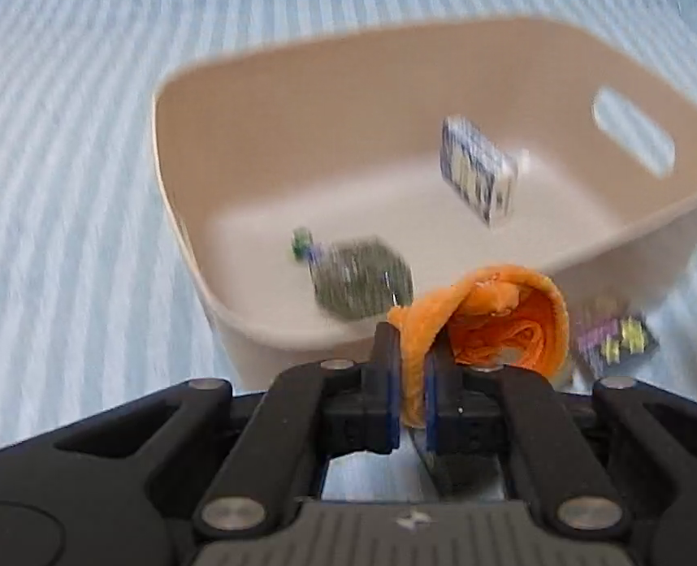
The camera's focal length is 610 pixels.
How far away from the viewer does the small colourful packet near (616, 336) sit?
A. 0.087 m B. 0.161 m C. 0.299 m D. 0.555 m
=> C
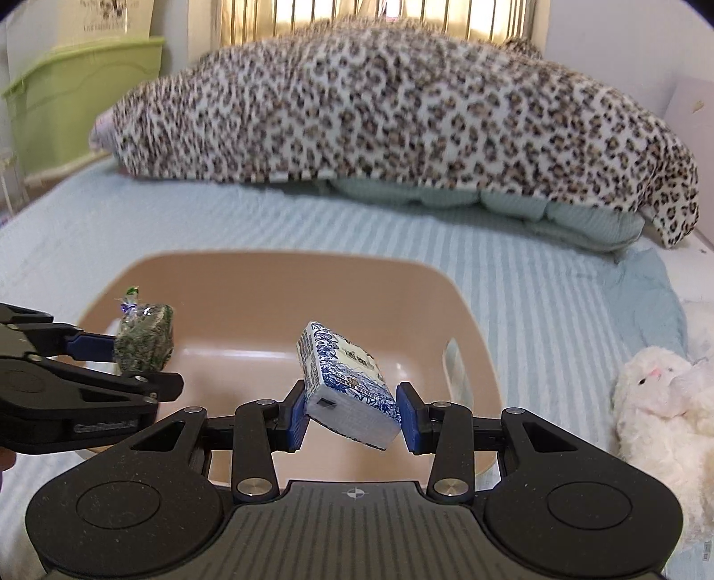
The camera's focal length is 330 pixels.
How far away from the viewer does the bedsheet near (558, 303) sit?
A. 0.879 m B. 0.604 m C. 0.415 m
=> C
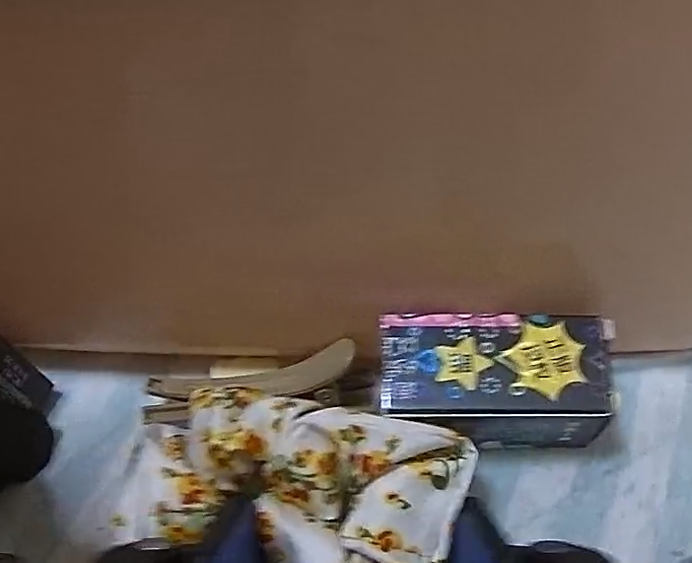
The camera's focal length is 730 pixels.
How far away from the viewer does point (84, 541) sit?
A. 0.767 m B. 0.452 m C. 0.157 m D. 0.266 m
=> C
